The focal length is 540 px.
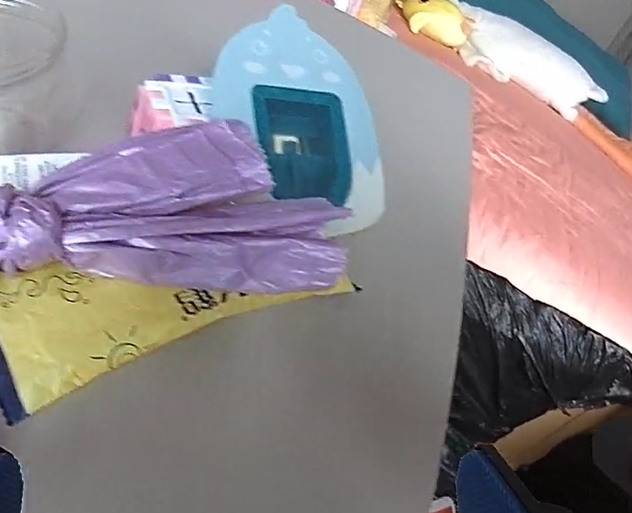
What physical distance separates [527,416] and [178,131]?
0.504 meters

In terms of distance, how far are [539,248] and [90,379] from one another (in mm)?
957

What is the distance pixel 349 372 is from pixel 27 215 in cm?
13.3

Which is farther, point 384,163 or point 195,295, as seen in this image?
point 384,163

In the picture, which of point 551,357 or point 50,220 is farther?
point 551,357

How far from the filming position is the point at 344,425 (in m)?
0.192

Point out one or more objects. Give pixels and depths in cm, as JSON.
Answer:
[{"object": "blue chick-shaped card", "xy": [293, 118], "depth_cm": 21.9}, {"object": "yellow packet", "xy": [101, 336], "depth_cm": 15.2}, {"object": "grey table", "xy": [197, 502], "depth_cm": 15.0}, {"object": "small pink box", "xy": [175, 105], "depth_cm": 20.8}, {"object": "knotted purple plastic bag", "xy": [136, 223], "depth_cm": 15.7}]

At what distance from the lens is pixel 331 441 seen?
18.5 cm

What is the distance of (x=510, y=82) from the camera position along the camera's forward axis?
5.083 feet

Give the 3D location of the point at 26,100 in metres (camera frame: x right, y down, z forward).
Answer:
(-0.102, -0.059, 0.169)

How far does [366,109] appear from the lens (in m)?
0.243

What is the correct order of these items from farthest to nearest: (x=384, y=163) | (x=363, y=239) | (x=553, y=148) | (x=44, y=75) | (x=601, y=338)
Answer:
(x=553, y=148)
(x=601, y=338)
(x=384, y=163)
(x=363, y=239)
(x=44, y=75)

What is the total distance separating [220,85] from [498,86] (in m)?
1.457

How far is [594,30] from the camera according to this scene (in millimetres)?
2636

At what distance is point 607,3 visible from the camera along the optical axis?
2510 mm

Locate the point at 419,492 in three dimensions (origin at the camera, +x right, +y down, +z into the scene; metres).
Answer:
(0.041, 0.087, 0.187)

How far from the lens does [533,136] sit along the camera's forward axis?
52.39 inches

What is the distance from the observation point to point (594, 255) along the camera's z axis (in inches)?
42.15
